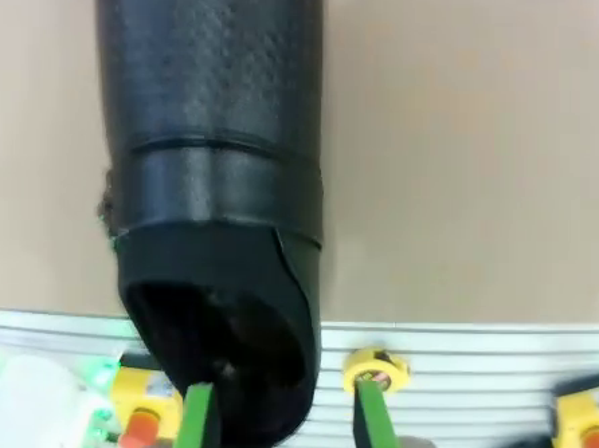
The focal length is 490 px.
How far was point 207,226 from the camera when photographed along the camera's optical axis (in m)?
0.133

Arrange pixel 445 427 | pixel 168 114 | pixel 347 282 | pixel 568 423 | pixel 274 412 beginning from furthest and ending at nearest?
pixel 445 427, pixel 568 423, pixel 347 282, pixel 274 412, pixel 168 114

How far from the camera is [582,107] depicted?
19.0cm

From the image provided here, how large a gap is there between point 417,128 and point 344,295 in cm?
9.9

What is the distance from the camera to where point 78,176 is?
22.8 centimetres

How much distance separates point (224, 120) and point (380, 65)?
8.6 cm

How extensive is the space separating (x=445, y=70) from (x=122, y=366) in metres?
0.444

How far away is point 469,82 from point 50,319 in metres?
0.487

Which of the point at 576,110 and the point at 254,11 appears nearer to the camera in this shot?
the point at 254,11

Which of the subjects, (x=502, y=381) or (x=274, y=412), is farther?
(x=502, y=381)

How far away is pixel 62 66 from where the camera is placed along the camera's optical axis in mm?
197

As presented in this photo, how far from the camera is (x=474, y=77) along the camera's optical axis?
0.189 meters

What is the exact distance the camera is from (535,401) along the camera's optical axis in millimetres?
494

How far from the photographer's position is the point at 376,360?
45.2 cm

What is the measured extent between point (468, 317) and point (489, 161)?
3.75 inches

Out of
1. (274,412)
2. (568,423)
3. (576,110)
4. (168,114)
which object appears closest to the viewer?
(168,114)

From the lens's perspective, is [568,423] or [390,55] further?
[568,423]

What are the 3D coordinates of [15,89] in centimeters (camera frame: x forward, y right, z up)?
(20.3, -13.6, 6.9)

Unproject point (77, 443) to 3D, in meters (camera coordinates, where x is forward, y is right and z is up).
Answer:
(0.463, -0.247, -0.240)

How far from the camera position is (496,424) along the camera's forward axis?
0.521 metres

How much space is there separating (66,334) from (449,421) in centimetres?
45.6

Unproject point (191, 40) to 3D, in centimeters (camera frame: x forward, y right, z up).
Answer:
(13.1, -3.0, 5.3)

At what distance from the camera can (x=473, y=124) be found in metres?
0.201
